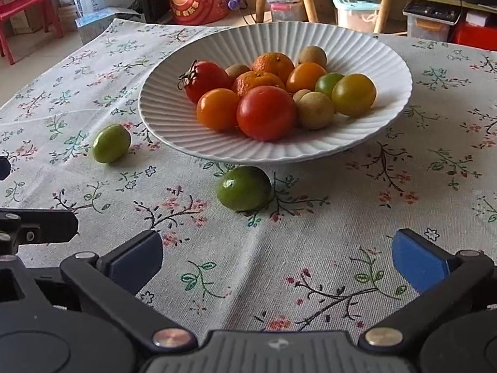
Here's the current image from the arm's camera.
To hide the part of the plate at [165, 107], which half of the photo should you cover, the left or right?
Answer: left
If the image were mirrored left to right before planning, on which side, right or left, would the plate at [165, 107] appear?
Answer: right
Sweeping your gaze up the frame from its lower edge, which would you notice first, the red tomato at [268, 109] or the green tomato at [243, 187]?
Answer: the green tomato
